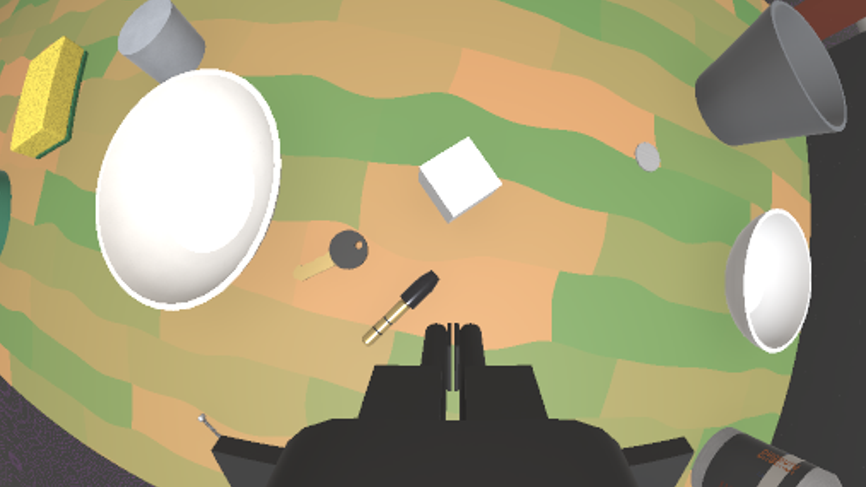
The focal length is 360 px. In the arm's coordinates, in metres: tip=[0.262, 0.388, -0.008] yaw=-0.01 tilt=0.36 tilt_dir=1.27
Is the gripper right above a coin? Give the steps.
Coin: pixel (648, 156)
Going straight down, the gripper lands at: (439, 318)
Gap right in the picture ≈ 0.132 m
Gap up in the picture ≈ 0.097 m
Picture right, in the arm's axes = (cos(yaw), sin(yaw)) = (cos(-0.01), sin(-0.01)) = (1.000, -0.010)
Picture up, in the arm's axes = (-sin(yaw), cos(yaw)) = (0.010, 1.000)
Move = gap right × picture right + gap up × picture up = 0.132 × (1.000, -0.010) + 0.097 × (0.010, 1.000) = (0.133, 0.096) m
Goal = tip + move = (0.262, 0.388) + (0.133, 0.096) = (0.395, 0.484) m
Length of the move = √(0.133² + 0.096²) = 0.164 m
Lined up (within 0.02 m)? 0.164 ≥ 0.02, so no
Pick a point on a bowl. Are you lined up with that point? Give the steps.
Bowl: pixel (188, 188)
Going straight down, the gripper lands at: (439, 318)
Gap right in the picture ≈ -0.148 m
Gap up in the picture ≈ 0.071 m
Picture right, in the arm's axes = (cos(yaw), sin(yaw)) = (cos(-0.01), sin(-0.01)) = (1.000, -0.010)
Picture up, in the arm's axes = (-sin(yaw), cos(yaw)) = (0.010, 1.000)
Move = gap right × picture right + gap up × picture up = -0.148 × (1.000, -0.010) + 0.071 × (0.010, 1.000) = (-0.147, 0.072) m
Goal = tip + move = (0.262, 0.388) + (-0.147, 0.072) = (0.115, 0.460) m
Length of the move = √((-0.147)² + 0.072²) = 0.164 m
Lined up (within 0.02 m)? 0.164 ≥ 0.02, so no
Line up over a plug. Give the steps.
Plug: pixel (403, 305)
Going straight down, the gripper lands at: (439, 318)
Gap right in the picture ≈ -0.018 m
Gap up in the picture ≈ 0.008 m
Picture right, in the arm's axes = (cos(yaw), sin(yaw)) = (cos(-0.01), sin(-0.01)) = (1.000, -0.010)
Picture up, in the arm's axes = (-sin(yaw), cos(yaw)) = (0.010, 1.000)
Move = gap right × picture right + gap up × picture up = -0.018 × (1.000, -0.010) + 0.008 × (0.010, 1.000) = (-0.018, 0.008) m
Goal = tip + move = (0.262, 0.388) + (-0.018, 0.008) = (0.244, 0.396) m
Length of the move = √((-0.018)² + 0.008²) = 0.01970 m
Lined up before the move (within 0.02 m)? 0.01970 < 0.02, so yes
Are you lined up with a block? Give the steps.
Block: pixel (458, 180)
Going straight down, the gripper lands at: (439, 318)
Gap right in the picture ≈ 0.006 m
Gap up in the picture ≈ 0.066 m
Picture right, in the arm's axes = (cos(yaw), sin(yaw)) = (cos(-0.01), sin(-0.01)) = (1.000, -0.010)
Picture up, in the arm's axes = (-sin(yaw), cos(yaw)) = (0.010, 1.000)
Move = gap right × picture right + gap up × picture up = 0.006 × (1.000, -0.010) + 0.066 × (0.010, 1.000) = (0.007, 0.066) m
Goal = tip + move = (0.262, 0.388) + (0.007, 0.066) = (0.269, 0.454) m
Length of the move = √(0.007² + 0.066²) = 0.066 m
Lined up (within 0.02 m)? 0.066 ≥ 0.02, so no
